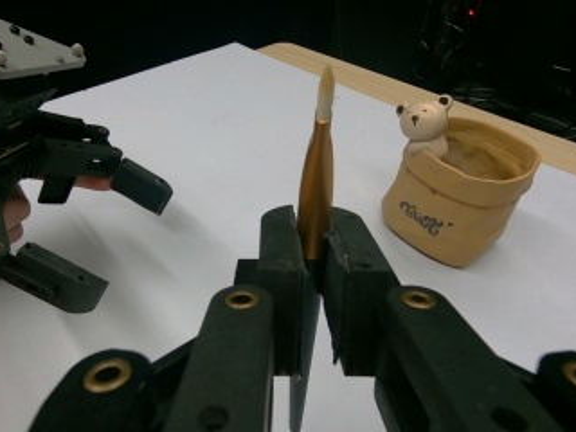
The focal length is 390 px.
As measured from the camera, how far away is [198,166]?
0.37 metres

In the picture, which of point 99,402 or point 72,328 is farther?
point 72,328

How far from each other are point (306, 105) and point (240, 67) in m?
0.14

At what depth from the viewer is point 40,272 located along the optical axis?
0.551 ft

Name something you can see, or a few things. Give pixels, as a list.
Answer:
- paintbrush (314, 180)

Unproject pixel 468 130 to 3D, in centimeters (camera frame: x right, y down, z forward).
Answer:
(12.6, -6.0, 27.6)

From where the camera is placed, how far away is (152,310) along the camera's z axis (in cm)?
25.1

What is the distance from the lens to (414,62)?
5.527 feet

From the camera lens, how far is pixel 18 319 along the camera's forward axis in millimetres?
246

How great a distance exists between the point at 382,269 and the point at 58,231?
30.8cm

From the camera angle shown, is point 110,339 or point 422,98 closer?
point 110,339

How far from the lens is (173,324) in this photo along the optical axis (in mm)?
243

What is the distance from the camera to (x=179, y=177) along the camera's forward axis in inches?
14.02

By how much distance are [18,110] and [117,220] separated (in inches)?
5.31

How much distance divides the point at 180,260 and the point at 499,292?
0.715ft

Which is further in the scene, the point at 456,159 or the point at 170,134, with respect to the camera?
the point at 170,134

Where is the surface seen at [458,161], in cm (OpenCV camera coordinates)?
(12.4, -4.0, 29.0)

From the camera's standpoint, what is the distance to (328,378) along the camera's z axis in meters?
0.22
